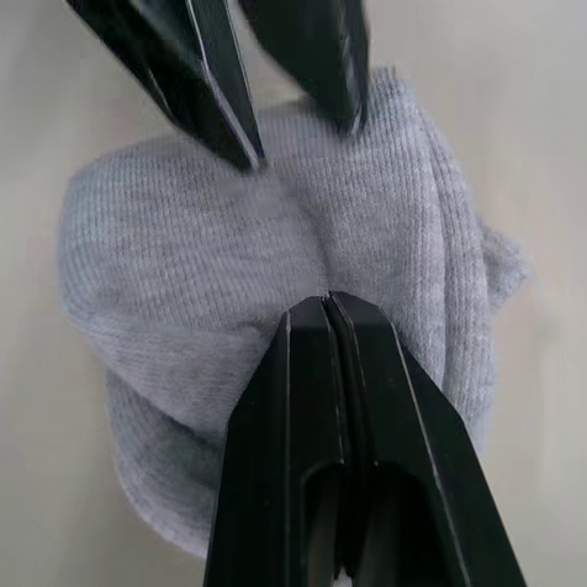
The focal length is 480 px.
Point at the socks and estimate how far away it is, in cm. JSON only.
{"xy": [259, 270], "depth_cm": 10.1}
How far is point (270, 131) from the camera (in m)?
0.11
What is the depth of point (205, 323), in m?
0.09
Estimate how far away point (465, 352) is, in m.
0.09
